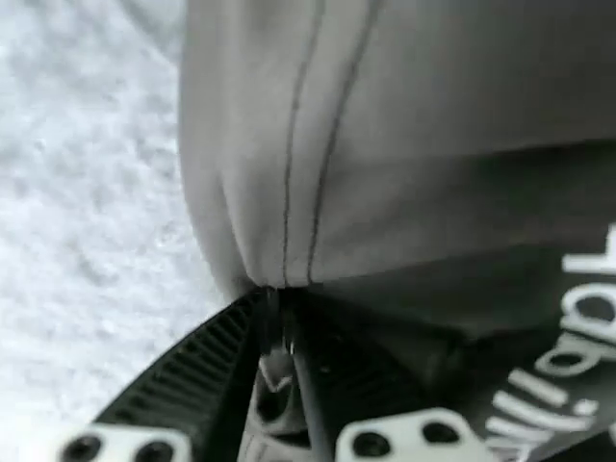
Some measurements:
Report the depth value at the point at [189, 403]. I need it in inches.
3.3 in
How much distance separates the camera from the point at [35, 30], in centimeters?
8.1 cm
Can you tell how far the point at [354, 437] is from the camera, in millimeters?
73 mm
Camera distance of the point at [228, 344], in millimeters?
101 mm
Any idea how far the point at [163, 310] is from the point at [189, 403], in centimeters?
6.3 cm
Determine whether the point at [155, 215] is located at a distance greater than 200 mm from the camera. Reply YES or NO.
NO
